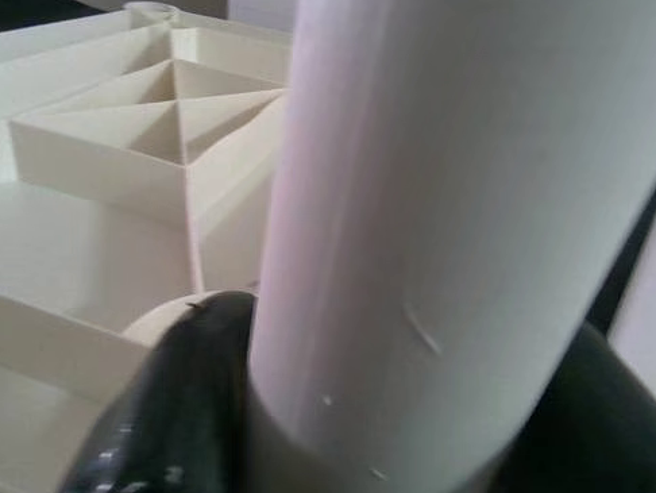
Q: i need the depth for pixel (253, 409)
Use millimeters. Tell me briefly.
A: About 65 millimetres from the camera.
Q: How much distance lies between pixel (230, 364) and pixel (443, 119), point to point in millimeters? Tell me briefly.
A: It comes to 37 millimetres.
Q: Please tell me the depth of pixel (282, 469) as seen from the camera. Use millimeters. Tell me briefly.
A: Roughly 64 millimetres.
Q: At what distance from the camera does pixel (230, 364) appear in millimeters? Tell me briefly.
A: Roughly 65 millimetres.
